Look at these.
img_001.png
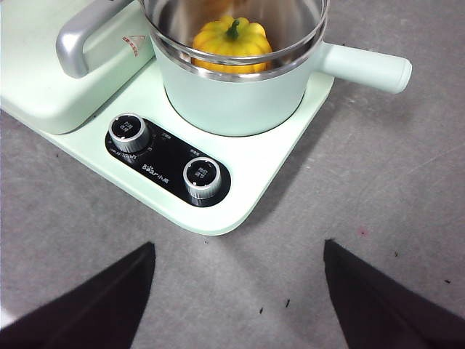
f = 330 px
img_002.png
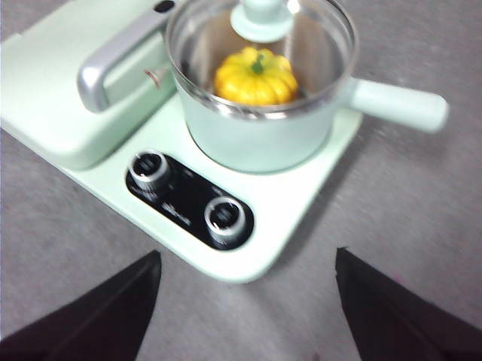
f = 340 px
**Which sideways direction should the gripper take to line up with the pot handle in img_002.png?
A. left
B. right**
B. right

